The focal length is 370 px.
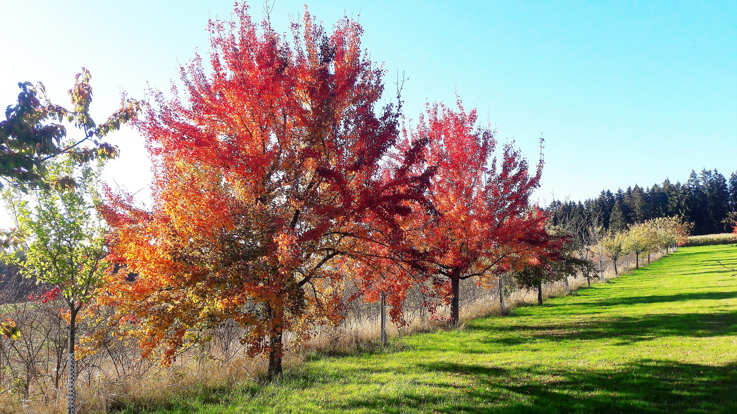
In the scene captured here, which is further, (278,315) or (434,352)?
(434,352)

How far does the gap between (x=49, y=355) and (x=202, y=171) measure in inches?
270

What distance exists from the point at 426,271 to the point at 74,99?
7385 millimetres

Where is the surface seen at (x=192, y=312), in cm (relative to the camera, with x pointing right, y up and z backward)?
(-313, -189, -662)

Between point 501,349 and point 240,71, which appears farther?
point 501,349

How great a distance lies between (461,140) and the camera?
13.6m

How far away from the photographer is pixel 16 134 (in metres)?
4.54

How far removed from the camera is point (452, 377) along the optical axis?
27.1 feet

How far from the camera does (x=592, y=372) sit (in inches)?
320

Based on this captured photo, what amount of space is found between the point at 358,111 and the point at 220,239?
151 inches

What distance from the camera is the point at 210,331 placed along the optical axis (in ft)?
33.8

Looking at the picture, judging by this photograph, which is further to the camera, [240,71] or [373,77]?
[373,77]

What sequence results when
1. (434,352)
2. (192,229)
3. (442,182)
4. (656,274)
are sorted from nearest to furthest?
(192,229), (434,352), (442,182), (656,274)

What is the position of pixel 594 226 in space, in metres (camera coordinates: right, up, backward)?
(23.24, -2.03, -38.28)

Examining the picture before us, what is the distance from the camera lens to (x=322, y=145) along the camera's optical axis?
769cm

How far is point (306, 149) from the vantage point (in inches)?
281

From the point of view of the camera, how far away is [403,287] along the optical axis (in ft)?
32.6

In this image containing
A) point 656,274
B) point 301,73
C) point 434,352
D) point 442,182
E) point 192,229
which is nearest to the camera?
point 192,229

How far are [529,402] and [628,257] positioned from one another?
53950 mm

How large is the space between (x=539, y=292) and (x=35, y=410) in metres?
21.4

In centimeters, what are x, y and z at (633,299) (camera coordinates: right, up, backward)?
(1477, -518, -2070)

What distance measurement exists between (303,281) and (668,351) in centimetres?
945

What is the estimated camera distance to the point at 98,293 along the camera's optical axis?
21.2ft
